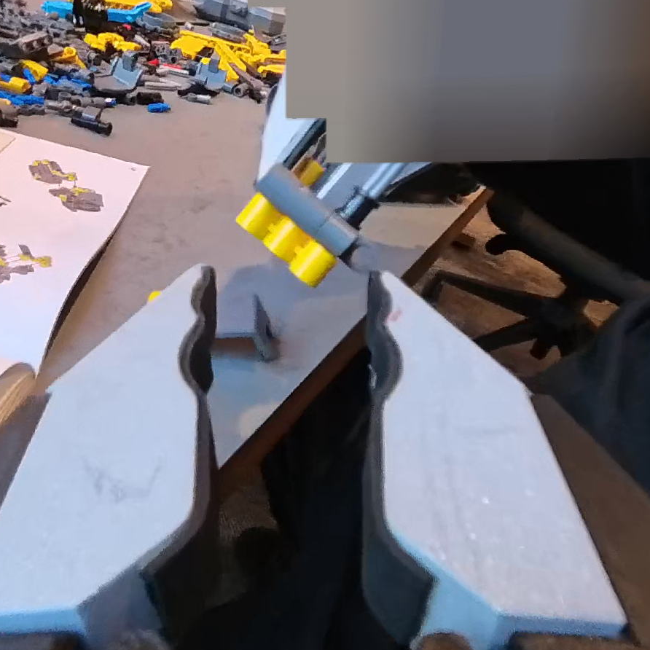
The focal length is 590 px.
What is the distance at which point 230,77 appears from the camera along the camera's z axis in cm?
49.0

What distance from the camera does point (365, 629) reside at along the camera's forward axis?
0.233 meters

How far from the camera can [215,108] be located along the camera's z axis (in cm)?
43.8

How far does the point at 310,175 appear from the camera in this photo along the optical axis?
0.156 metres

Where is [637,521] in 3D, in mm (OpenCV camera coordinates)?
(38, 24, 75)

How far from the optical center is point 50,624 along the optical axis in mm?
61

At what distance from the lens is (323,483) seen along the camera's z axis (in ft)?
1.330

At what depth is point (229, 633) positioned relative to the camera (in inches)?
10.97

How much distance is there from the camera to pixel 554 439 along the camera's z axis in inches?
3.43

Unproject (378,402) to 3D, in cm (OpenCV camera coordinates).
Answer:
(0.9, 1.3, 10.1)

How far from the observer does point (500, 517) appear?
0.075 metres
